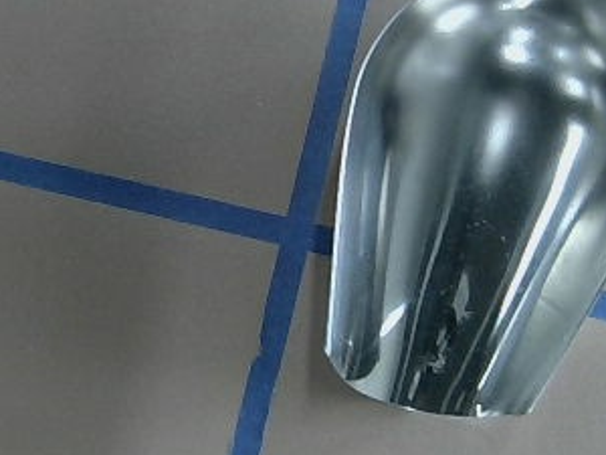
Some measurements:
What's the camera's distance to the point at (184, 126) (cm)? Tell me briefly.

The distance from the camera to the point at (184, 126) is 32.5 centimeters.

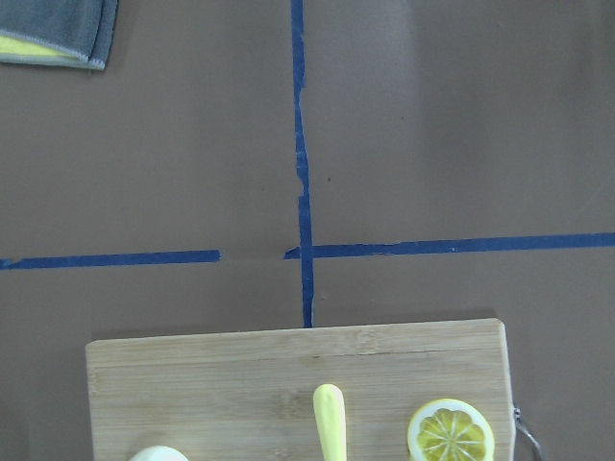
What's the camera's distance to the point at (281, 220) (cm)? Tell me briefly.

The distance from the camera to the point at (281, 220) is 36.2 centimeters.

